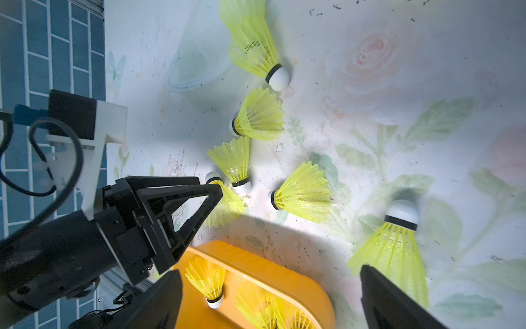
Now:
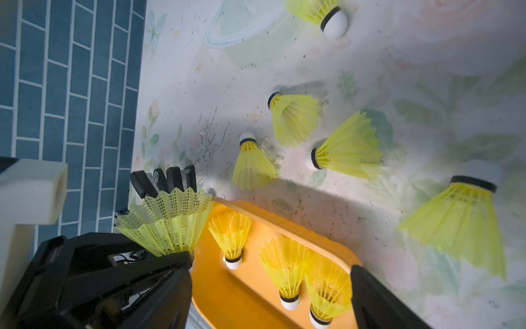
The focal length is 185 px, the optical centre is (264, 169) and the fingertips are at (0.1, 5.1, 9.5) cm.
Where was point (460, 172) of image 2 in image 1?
[389, 213]
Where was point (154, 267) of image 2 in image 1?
out of view
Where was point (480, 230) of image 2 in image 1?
[404, 265]
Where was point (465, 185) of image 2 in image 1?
[393, 225]
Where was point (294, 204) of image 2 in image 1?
[264, 240]
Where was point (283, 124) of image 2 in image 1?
[246, 164]
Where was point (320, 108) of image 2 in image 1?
[276, 151]
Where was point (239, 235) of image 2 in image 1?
[215, 277]
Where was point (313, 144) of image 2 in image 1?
[274, 184]
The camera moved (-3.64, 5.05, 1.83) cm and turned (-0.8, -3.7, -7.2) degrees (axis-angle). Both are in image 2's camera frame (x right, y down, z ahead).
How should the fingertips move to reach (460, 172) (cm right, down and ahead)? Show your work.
Same point in image 1: (389, 213)
Lens distortion: small
With the camera's turn undone = (389, 213) rotated by (0.8, 3.7, 7.2) degrees = (400, 229)
Shift in x = 400 − 460 = -60 px
Pixels from centre = 400 − 264 = 136 px
Depth = (focal length × move right − pixels from centre × move ahead) / shift = (185 × (-3.64) − 136 × 1.83) / (-60) = (-673.4 − 248.88) / (-60) = -922.28 / (-60) = 15.4 cm
Right of the camera = (x − centre x) × depth / focal length = (460 − 264) × 15.4 / 185 = 16.3 cm
Down from the camera = (y − centre y) × depth / focal length = (172 − 169) × 15.4 / 185 = 0.2 cm
From the fingertips = (right, down, depth) − fingertips = (16.3, 0.2, 15.4) − (0.1, 5.1, 9.5) = (16.2, -4.9, 5.9) cm
Would closing now pinch that exact spot? no
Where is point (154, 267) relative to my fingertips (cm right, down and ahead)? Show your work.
Same point in image 1: out of view, so can't triangulate
Depth by eye ≈ 13.8 cm
Right of the camera ≈ -8.2 cm
Down from the camera ≈ 6.9 cm
From the fingertips = (right, down, depth) − fingertips = (-8.2, 6.9, 13.8) − (0.1, 5.1, 9.5) = (-8.3, 1.8, 4.3) cm
Would closing now pinch that exact spot? no
